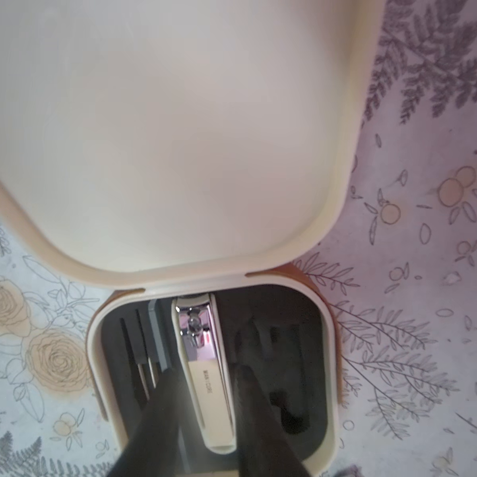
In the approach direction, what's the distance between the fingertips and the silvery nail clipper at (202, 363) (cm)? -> Around 2.1 centimetres
